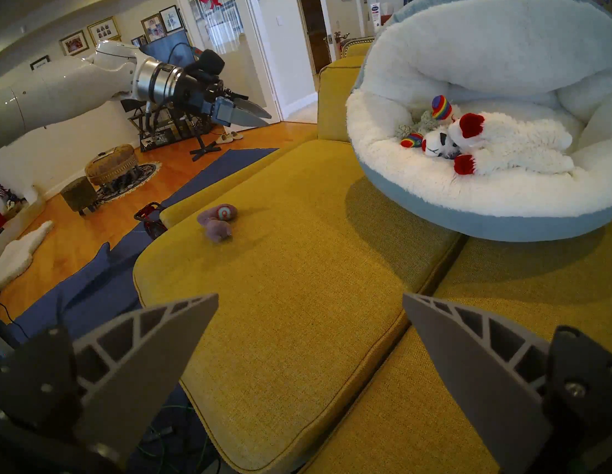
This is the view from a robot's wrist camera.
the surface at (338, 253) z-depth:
17.6 in
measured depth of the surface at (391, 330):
14.5 in
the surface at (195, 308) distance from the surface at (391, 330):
13.2 in
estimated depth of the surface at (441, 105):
13.8 in
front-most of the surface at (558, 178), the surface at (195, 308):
the surface at (195, 308)
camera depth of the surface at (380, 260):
16.7 in
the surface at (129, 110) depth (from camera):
153.8 in
